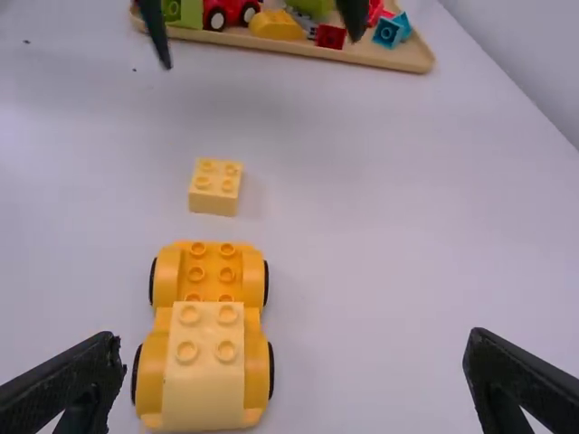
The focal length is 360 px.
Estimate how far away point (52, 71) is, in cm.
31.7
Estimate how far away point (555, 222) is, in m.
0.310
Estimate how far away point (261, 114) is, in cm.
33.3
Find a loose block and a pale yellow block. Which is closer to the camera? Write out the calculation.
Loose block: at (215, 186), depth ~ 23.6 cm
Pale yellow block: at (204, 372), depth ~ 14.4 cm
Comparison: 14.4 < 23.6
Answer: pale yellow block
